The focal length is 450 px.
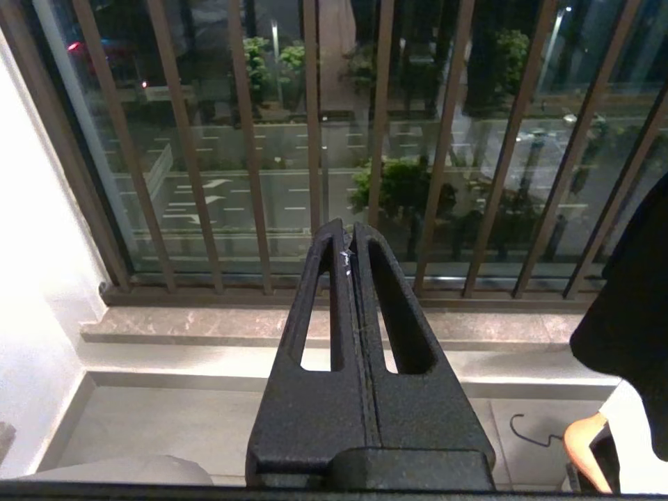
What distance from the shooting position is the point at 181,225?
1.067 metres

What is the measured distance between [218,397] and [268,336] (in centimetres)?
31.1

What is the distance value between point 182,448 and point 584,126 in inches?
46.71

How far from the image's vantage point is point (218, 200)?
1.007 metres

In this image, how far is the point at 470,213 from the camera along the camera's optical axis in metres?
1.027

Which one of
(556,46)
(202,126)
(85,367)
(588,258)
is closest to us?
(556,46)

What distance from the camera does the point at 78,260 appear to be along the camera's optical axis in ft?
3.419

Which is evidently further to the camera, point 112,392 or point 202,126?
point 112,392

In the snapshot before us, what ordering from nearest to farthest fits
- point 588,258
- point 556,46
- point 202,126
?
point 556,46, point 202,126, point 588,258

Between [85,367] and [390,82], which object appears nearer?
[390,82]

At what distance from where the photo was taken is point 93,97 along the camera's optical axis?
89.9 cm

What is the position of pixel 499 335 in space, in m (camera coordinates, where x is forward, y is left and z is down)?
(1.134, -0.405, 0.208)

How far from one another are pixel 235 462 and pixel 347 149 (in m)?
0.832

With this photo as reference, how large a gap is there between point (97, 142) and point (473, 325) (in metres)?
0.984

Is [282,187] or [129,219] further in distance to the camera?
[129,219]

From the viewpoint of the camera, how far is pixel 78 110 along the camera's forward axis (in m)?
0.918

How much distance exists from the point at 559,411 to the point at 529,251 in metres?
0.507

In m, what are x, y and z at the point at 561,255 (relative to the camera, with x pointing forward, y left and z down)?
(1.115, -0.543, 0.012)

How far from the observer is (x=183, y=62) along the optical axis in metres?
0.806

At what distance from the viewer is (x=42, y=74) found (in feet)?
2.711

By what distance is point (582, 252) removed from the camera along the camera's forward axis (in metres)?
1.103

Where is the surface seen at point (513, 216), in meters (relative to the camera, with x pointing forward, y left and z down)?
(1.030, -0.397, -0.078)

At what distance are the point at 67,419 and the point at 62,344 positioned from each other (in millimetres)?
207
